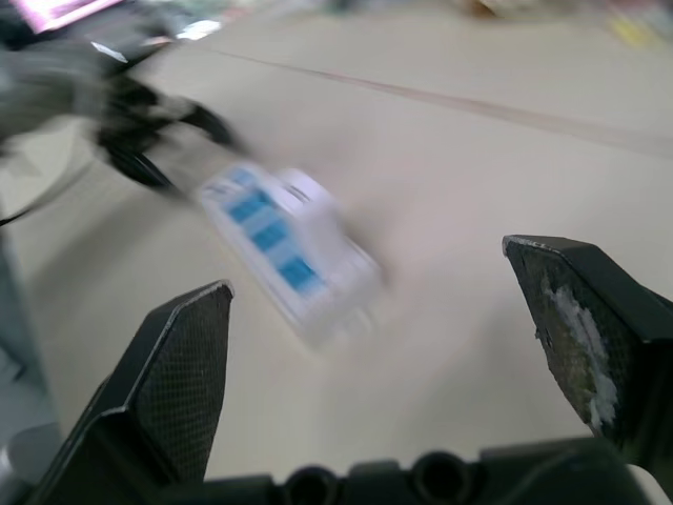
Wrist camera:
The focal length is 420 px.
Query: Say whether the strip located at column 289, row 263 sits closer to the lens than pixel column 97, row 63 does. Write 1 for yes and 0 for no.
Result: 1
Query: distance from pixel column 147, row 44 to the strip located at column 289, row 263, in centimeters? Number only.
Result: 21.6
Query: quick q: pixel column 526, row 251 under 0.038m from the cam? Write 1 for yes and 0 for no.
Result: 0
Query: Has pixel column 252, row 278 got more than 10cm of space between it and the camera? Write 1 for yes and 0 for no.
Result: 1
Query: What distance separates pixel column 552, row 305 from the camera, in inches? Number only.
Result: 3.1
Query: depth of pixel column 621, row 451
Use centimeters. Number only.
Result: 6.4
